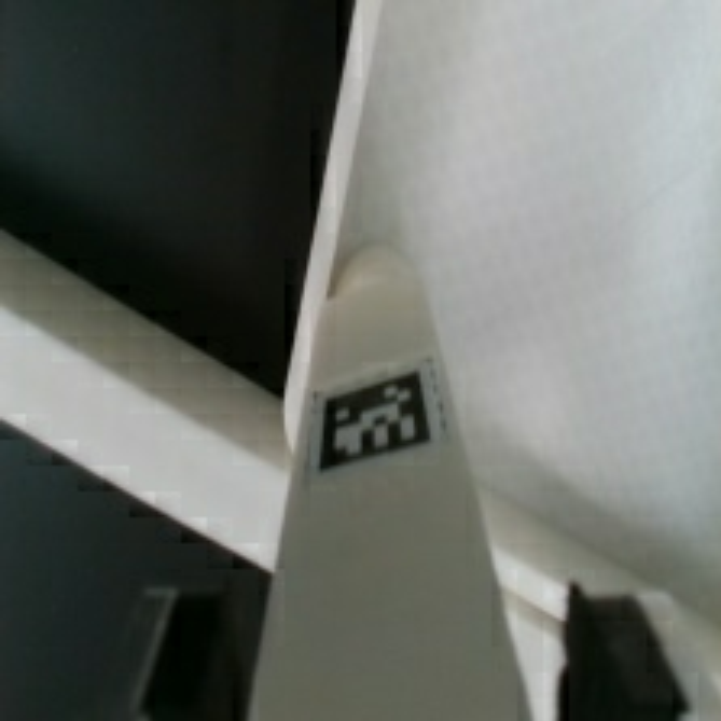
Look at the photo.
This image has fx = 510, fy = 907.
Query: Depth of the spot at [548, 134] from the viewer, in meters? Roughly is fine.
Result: 0.17
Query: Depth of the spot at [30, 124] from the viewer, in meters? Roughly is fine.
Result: 0.17
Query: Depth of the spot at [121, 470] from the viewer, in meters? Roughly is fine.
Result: 0.16
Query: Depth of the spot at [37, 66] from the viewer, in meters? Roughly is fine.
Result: 0.17
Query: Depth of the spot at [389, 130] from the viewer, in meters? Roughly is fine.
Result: 0.17
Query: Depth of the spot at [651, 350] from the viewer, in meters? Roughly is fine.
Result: 0.18
